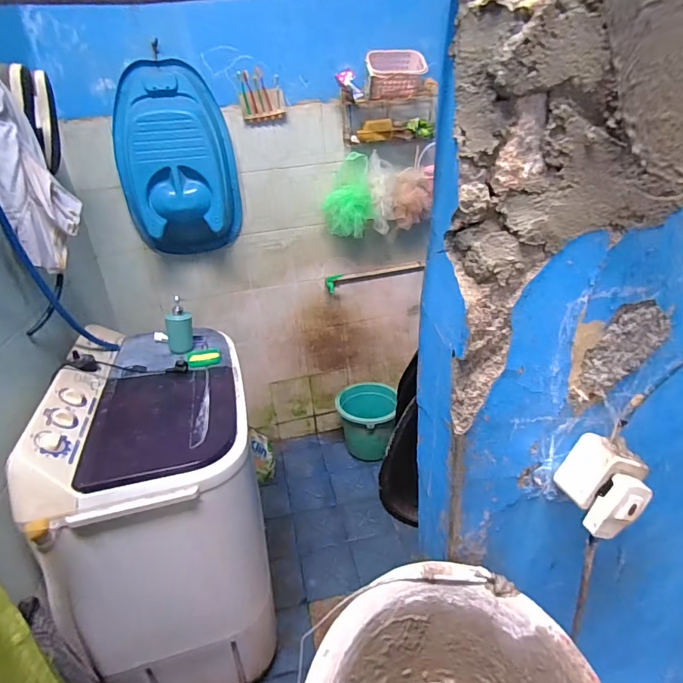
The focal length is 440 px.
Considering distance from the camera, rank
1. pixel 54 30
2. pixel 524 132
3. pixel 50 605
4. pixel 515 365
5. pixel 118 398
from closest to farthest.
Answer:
pixel 524 132, pixel 515 365, pixel 50 605, pixel 118 398, pixel 54 30

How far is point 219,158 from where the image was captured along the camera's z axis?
5.437 feet

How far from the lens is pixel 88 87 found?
1626 mm

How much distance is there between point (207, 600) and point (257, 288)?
124.8 cm

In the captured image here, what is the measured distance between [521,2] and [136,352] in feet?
4.499

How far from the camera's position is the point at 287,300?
81.76 inches

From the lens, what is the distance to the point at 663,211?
0.359m

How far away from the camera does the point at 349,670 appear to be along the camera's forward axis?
16.87 inches

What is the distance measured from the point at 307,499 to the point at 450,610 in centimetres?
164.7

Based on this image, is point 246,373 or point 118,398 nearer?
point 118,398

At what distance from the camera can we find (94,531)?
959mm

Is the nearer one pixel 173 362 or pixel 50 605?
pixel 50 605

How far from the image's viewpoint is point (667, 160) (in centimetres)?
30.5

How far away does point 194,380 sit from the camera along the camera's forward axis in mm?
1249

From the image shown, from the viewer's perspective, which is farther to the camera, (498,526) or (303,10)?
(303,10)

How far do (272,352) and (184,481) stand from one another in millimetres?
1229

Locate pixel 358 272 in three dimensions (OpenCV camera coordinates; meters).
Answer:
(0.082, -0.331, 2.099)

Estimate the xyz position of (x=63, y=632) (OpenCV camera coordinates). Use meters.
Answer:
(-0.642, 0.671, 1.025)

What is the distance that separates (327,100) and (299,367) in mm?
1229

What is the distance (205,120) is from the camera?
158.7cm

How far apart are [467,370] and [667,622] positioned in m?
0.681

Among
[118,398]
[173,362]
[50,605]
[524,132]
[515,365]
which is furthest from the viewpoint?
[173,362]

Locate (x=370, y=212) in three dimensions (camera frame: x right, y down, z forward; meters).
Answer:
(0.125, -0.556, 1.874)
